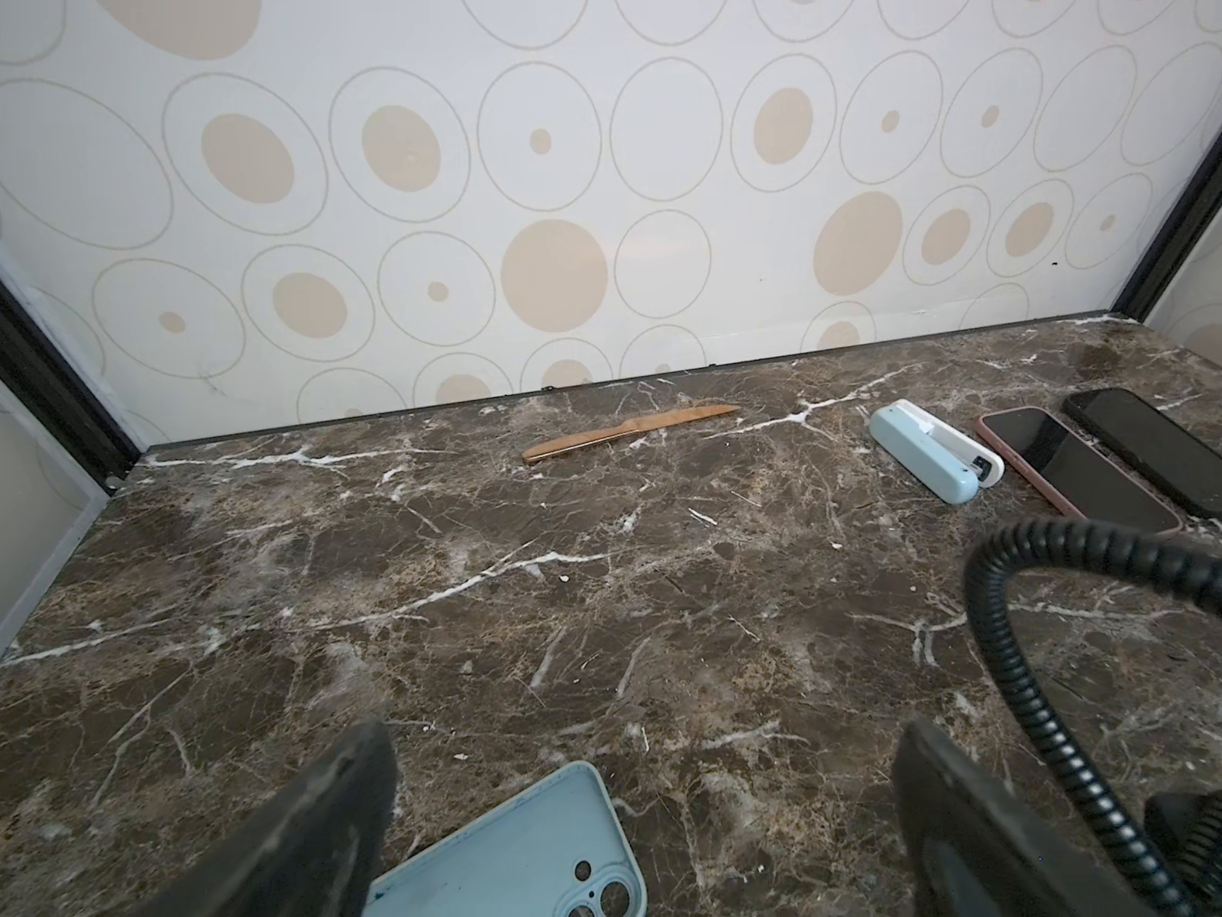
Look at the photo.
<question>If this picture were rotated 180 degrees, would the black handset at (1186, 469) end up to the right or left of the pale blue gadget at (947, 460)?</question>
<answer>Left</answer>
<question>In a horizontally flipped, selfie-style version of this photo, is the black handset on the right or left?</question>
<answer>Left</answer>
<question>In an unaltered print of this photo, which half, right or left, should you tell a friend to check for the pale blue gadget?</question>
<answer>Right</answer>
